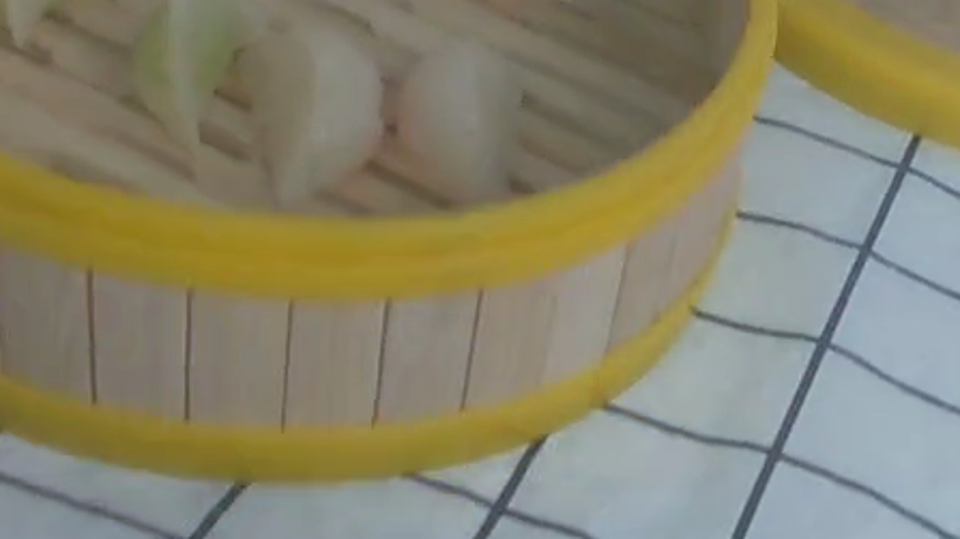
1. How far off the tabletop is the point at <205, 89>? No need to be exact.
0.04 m
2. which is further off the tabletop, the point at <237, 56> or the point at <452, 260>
The point at <452, 260>
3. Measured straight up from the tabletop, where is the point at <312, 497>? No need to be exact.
0.00 m
